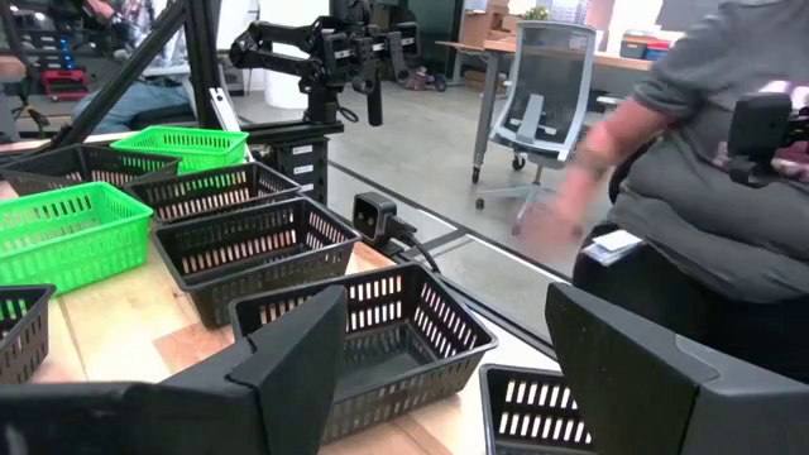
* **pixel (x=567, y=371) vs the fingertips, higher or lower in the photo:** Lower.
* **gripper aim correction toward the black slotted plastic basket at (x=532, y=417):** 7.2 cm to the right, 15.4 cm down.
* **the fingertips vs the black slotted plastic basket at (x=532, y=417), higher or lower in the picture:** Higher.
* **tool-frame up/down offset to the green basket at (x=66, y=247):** 7.5 cm down.
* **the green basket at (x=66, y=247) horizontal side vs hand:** Left.
